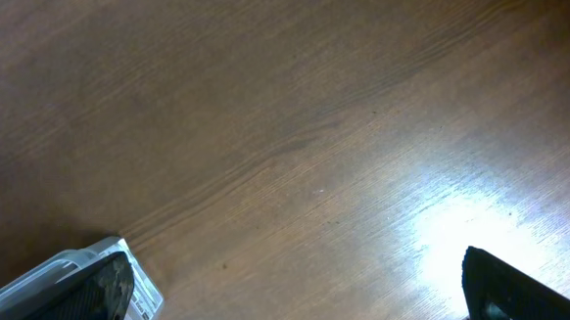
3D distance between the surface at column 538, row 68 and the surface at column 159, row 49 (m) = 0.483
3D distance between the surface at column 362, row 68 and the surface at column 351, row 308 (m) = 0.309
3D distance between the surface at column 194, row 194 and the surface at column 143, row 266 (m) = 0.112
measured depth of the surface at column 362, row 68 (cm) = 39.6
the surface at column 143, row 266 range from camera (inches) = 15.7
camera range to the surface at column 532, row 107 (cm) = 40.9
